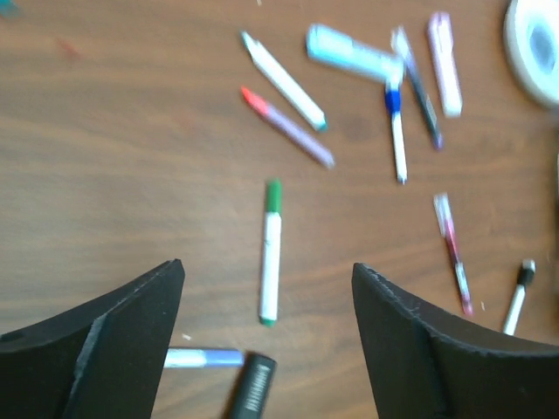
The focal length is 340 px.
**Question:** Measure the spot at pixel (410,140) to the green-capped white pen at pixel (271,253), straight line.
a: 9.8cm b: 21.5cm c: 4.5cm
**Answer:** b

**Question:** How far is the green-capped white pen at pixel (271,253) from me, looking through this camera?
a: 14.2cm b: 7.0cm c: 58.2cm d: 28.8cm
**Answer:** d

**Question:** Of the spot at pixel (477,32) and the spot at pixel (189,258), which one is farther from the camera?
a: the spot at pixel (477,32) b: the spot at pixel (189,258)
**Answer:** a

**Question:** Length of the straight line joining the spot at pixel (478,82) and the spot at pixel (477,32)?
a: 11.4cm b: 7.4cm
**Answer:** b

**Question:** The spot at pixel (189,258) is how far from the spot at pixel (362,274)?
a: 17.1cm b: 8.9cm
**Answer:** a

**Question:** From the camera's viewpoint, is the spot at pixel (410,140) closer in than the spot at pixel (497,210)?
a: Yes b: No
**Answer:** a

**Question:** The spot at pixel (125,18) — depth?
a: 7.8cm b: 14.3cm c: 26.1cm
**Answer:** c

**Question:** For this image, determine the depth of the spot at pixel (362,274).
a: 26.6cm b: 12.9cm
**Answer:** b

